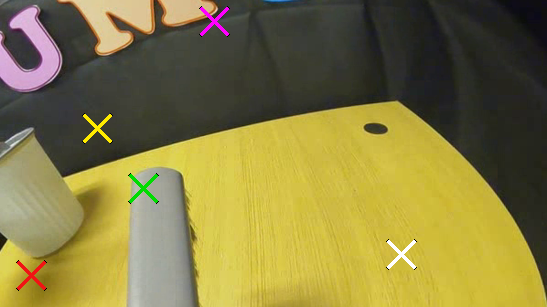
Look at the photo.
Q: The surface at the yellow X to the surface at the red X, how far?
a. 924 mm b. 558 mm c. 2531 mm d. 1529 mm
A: b. 558 mm
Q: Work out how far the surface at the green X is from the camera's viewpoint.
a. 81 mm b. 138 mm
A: b. 138 mm
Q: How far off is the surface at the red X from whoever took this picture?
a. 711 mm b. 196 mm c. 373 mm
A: c. 373 mm
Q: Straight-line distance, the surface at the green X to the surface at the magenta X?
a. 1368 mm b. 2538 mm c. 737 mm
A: c. 737 mm
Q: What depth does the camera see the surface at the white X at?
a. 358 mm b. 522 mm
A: a. 358 mm
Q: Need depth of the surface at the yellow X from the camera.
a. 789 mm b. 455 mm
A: a. 789 mm
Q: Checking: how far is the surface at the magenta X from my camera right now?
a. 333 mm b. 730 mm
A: b. 730 mm
